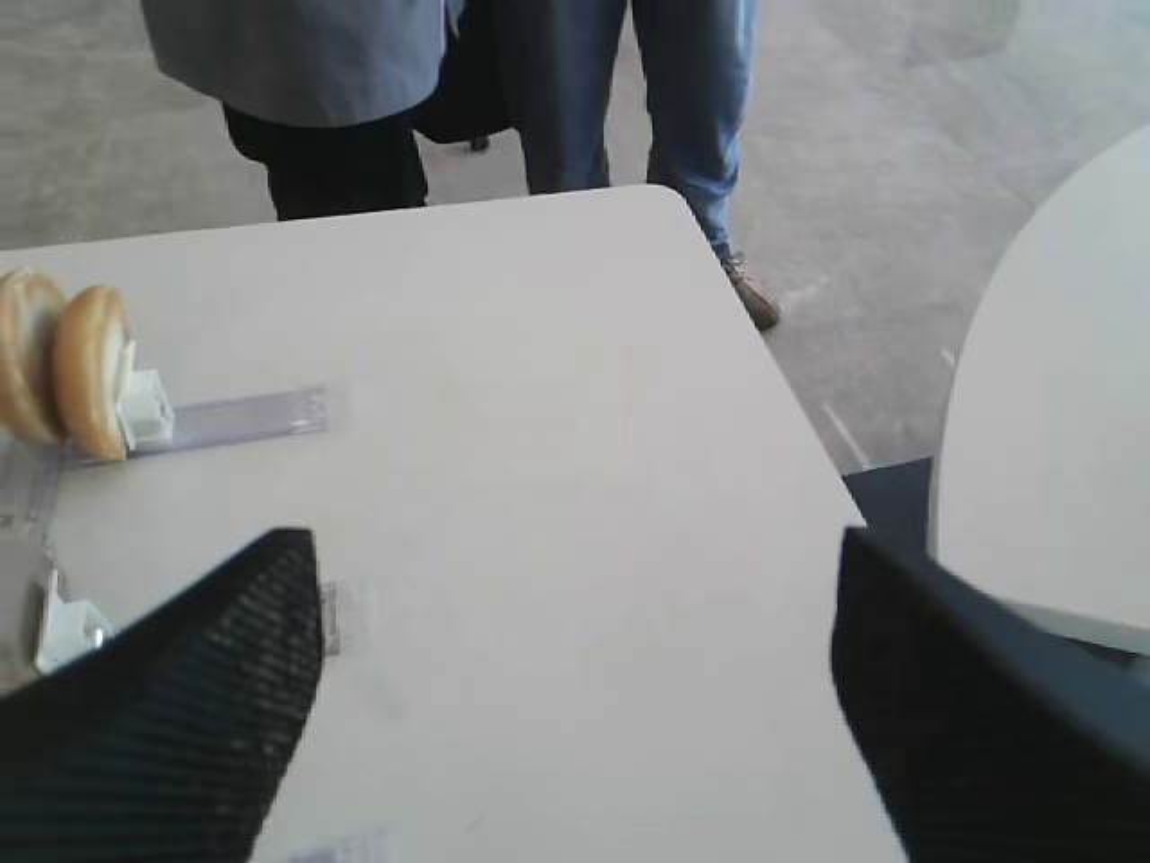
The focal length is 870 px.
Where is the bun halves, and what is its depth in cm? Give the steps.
Pixel: (63, 371)
Edges: (93, 286), (93, 457)
Apparent span = 457 - 286 = 171 px
True span: about 9.2 cm
Distance = focal length * true span / apparent span = 870 * 9.2 / 171 = 46.8 cm
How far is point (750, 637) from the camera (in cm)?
44.6
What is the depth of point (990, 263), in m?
2.227
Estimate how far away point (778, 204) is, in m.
2.387
